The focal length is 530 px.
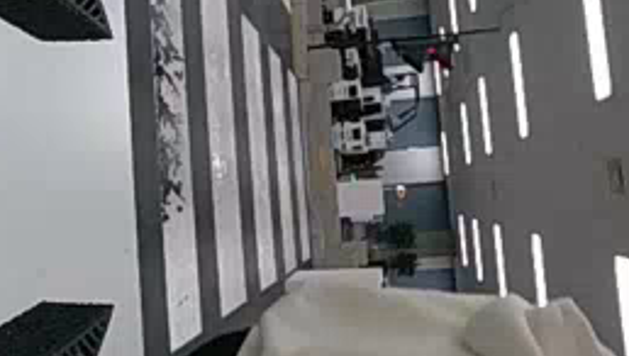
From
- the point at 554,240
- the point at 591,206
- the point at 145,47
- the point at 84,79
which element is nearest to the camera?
the point at 84,79

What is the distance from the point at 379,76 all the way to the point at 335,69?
3.37m

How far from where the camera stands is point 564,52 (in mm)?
4758

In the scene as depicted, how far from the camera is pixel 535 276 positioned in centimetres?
634.3

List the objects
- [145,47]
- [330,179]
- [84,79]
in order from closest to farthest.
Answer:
[84,79] → [145,47] → [330,179]

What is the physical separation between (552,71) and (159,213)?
4167mm

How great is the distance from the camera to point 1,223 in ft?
1.54

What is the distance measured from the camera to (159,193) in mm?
2496

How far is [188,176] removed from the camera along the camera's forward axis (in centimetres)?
285.8

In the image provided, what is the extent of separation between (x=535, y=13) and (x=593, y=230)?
2373 mm

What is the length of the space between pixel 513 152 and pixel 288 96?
10.199 ft

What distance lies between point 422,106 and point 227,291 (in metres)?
9.64

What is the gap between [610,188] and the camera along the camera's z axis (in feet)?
13.16

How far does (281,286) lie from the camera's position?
487.4 cm

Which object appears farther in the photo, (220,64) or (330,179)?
(330,179)

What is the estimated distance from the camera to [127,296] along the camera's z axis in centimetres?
67.9

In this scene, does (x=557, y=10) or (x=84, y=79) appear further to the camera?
(x=557, y=10)

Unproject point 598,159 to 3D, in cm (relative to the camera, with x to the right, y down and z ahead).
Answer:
(220.8, -14.4, 417.5)

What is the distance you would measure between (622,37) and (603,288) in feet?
6.50

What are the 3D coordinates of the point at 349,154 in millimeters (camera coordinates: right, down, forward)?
(646, -436, 9915)

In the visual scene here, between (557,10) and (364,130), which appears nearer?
(557,10)

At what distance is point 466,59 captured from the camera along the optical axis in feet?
31.53

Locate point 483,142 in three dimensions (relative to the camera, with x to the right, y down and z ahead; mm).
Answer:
(2806, -592, 8883)
